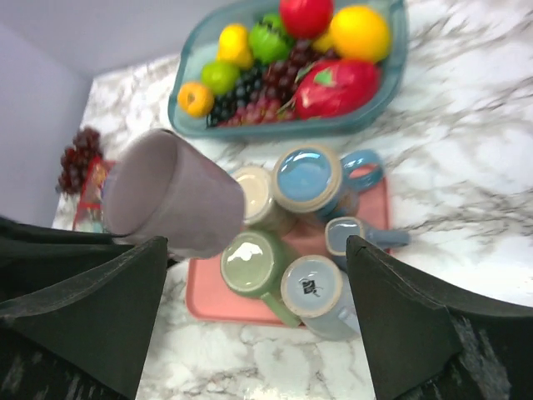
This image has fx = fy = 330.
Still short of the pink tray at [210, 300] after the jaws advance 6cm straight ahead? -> yep
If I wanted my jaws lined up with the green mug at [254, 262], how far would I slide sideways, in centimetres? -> 1.0 to the left
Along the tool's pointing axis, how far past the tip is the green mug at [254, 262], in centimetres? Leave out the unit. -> 11.3
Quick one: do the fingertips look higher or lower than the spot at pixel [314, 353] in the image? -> higher
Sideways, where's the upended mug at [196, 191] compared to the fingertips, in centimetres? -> 4.5 to the left
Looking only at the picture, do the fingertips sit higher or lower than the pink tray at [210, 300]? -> higher
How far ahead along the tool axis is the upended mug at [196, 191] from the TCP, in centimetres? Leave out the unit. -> 7.7
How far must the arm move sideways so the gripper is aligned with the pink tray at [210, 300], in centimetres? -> 8.2 to the left
